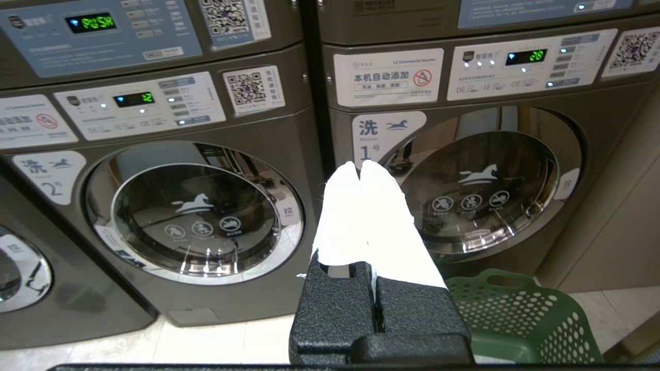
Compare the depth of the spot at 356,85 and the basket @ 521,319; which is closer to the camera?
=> The spot at 356,85
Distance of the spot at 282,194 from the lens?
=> 83.0 centimeters
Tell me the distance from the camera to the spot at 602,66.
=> 61.0 centimeters
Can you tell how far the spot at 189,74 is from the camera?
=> 58.9 centimeters
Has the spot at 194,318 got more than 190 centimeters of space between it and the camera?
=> No
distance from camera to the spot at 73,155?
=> 68.2 centimeters
